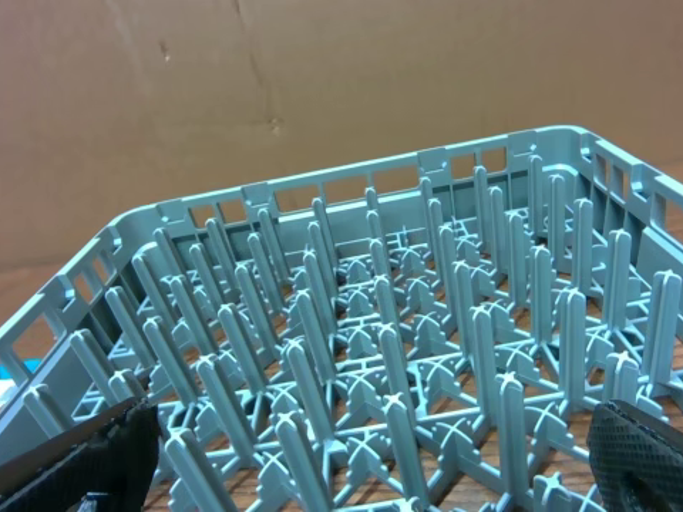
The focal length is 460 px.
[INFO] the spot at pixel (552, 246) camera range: 42.5 centimetres.
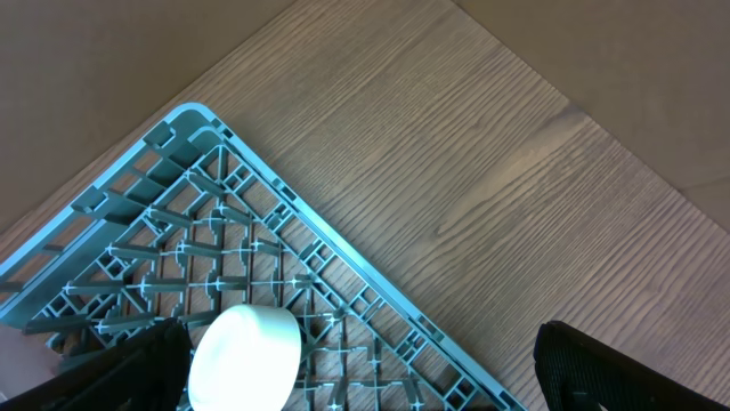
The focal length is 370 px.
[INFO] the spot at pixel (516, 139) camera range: 47.6 centimetres.
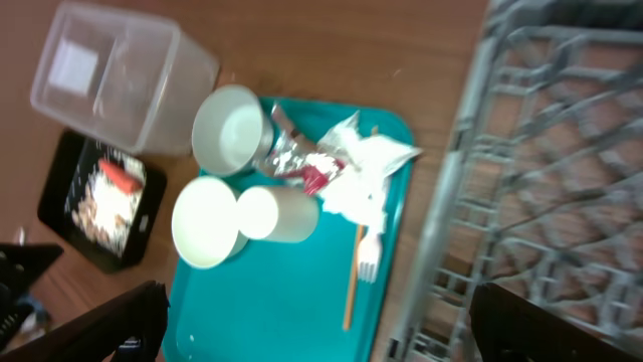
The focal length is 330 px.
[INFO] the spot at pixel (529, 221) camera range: 31.1 centimetres.
